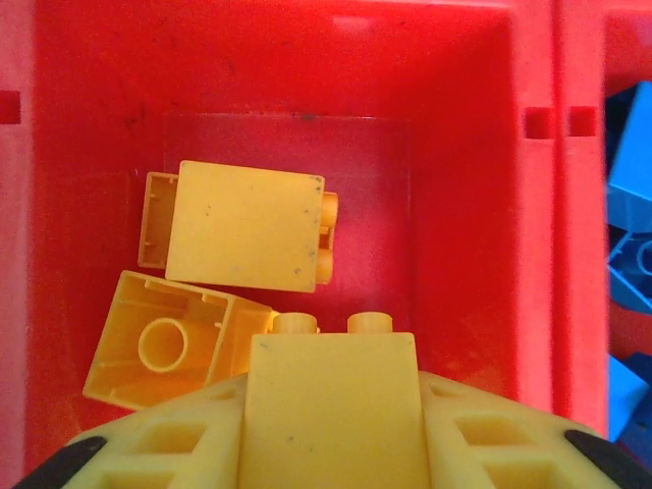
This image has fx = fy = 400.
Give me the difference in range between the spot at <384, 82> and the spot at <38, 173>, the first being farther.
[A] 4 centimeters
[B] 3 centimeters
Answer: A
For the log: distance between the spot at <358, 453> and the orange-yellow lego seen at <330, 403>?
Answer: 1 centimeter.
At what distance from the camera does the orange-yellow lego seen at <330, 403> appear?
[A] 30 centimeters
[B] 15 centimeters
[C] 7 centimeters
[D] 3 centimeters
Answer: C
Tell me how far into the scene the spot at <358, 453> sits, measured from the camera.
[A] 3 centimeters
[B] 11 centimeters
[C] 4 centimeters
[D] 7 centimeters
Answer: D
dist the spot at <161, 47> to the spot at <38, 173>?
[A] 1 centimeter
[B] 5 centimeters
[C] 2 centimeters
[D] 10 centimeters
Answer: B
